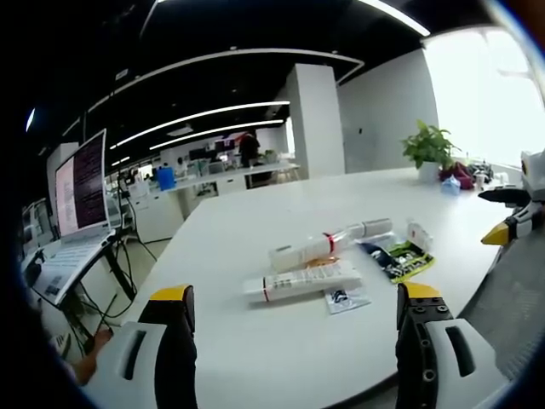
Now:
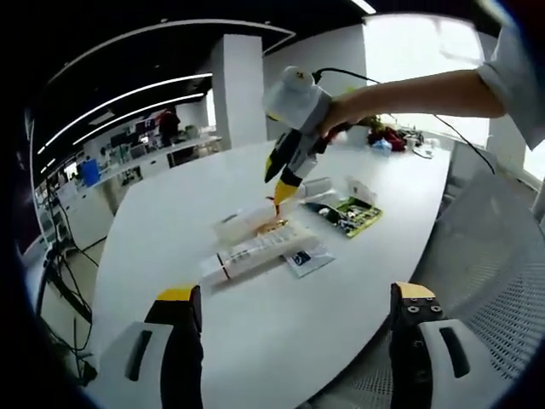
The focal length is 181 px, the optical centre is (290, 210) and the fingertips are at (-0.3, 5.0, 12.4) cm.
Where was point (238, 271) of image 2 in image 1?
[277, 296]
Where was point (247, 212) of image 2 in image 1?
[302, 245]
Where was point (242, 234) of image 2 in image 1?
[292, 265]
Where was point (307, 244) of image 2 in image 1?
[349, 284]
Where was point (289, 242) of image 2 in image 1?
[332, 279]
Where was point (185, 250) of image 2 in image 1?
[238, 268]
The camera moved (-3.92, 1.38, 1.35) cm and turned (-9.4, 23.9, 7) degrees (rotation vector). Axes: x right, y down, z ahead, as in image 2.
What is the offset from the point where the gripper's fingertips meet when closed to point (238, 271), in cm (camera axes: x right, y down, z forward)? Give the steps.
Same point in image 1: (277, 296)
Lens distortion: too large to triangulate
Estimated depth ≈ 23.0 cm
Right of the camera ≈ -7.1 cm
Down from the camera ≈ 8.4 cm
From the fingertips = (right, down, depth) - fingertips = (-7.1, 8.4, 23.0) - (-0.3, 5.0, 12.4) = (-6.8, 3.4, 10.6) cm
Between the fingers? no
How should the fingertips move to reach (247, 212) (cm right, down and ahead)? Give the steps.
Same point in image 1: (302, 245)
Lens distortion: small
With the camera's turn undone = (302, 245) rotated by (9.4, -23.9, -7) degrees = (227, 219)
Disparity in x = 227 - 247 = -20 px
Pixels from centre = 227 - 290 = -63 px
Depth = (focal length * move right - pixels from centre * move ahead) / disparity = (181 * (-3.92) - (-63) * 1.35) / (-20) = (-709.52 - (-85.05)) / (-20) = -624.47 / (-20) = 31.2 cm
Right of the camera ≈ -7.7 cm
Down from the camera ≈ 0.4 cm
From the fingertips = (right, down, depth) - fingertips = (-7.7, 0.4, 31.2) - (-0.3, 5.0, 12.4) = (-7.4, -4.6, 18.8) cm
Between the fingers? no
